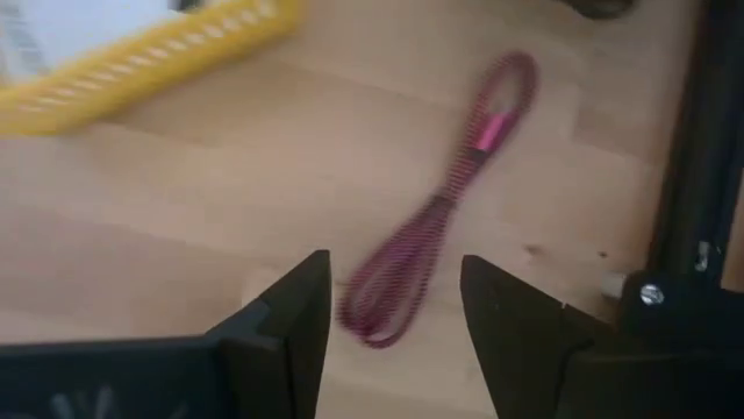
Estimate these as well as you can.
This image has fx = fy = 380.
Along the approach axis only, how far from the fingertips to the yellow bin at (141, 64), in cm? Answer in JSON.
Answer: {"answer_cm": 6.0}
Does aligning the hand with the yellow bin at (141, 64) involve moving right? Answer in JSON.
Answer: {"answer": false}
